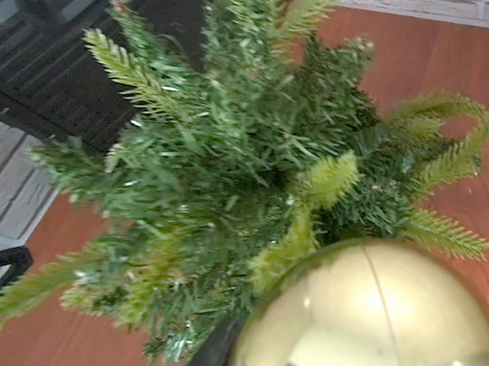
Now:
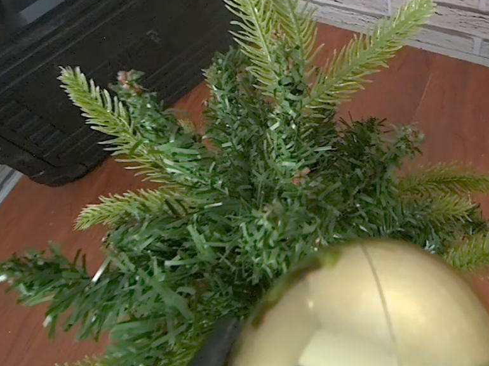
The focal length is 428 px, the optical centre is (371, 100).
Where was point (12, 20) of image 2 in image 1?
[55, 18]
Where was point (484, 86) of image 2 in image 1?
out of view
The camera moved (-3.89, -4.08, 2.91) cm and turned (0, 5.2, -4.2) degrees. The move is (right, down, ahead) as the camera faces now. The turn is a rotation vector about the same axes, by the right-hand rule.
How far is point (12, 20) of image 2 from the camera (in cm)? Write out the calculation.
Match in image 1: (55, 18)
Lens distortion: small, but non-square pixels can throw off triangulation
Estimated depth: about 44.0 cm
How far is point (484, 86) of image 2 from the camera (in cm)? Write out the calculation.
Match in image 1: out of view, so can't triangulate
Estimated depth: about 58.1 cm
